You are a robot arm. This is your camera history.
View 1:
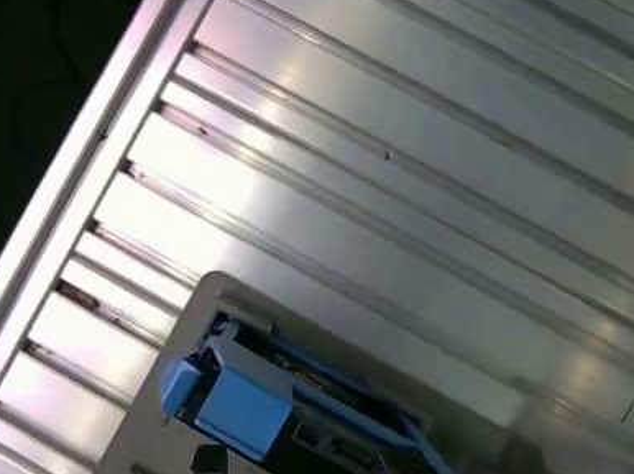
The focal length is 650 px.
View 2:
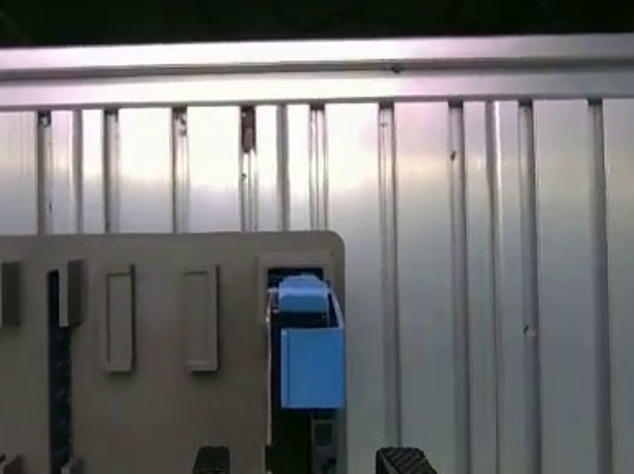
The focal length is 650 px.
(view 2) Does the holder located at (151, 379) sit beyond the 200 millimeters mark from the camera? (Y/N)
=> Y
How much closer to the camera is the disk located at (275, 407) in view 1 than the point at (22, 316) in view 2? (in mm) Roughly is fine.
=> 141 millimeters
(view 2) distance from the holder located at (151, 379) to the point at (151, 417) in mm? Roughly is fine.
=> 21 millimeters
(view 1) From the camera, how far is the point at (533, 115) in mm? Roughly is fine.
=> 385 millimeters
